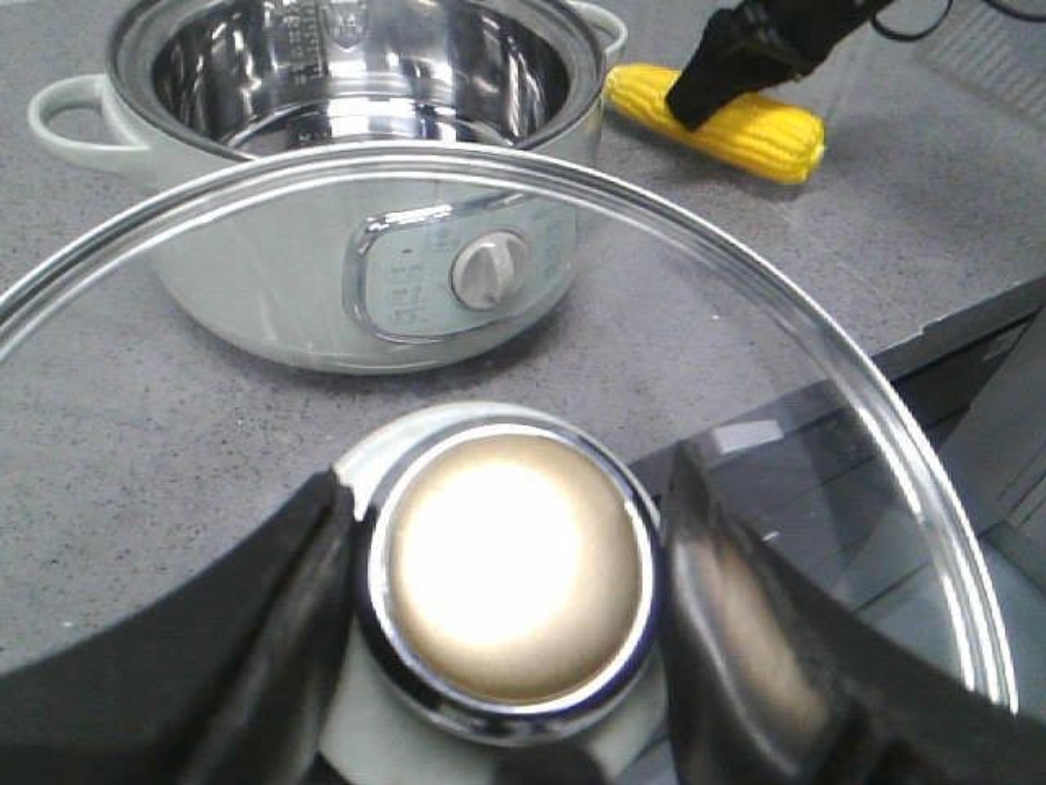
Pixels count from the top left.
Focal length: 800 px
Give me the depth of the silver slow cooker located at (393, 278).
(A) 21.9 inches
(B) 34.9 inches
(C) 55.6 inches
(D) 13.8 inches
(D)
